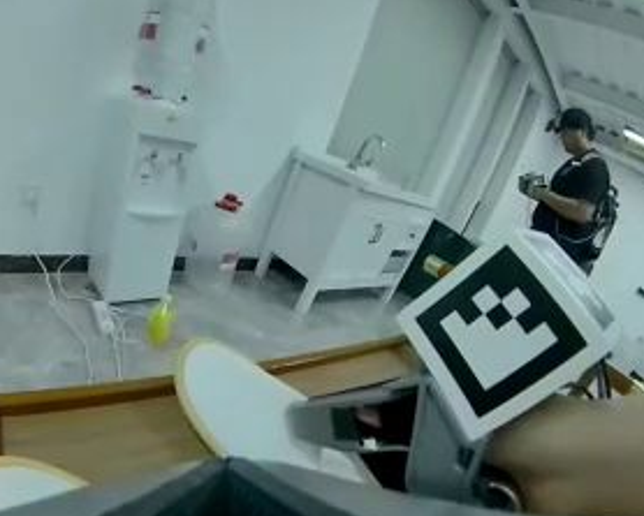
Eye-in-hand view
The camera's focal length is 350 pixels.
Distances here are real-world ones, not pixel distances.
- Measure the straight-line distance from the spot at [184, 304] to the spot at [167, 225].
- Around 411 mm
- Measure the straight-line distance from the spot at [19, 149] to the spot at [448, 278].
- Around 1476 mm
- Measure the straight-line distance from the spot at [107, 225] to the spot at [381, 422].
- Around 1349 mm
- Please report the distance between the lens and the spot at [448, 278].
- Around 160 mm
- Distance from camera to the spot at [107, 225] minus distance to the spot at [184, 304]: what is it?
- Around -319 mm
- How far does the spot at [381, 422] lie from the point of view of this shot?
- Around 177 mm
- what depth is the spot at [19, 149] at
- Around 965 mm
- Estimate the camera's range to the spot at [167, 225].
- Around 1301 mm
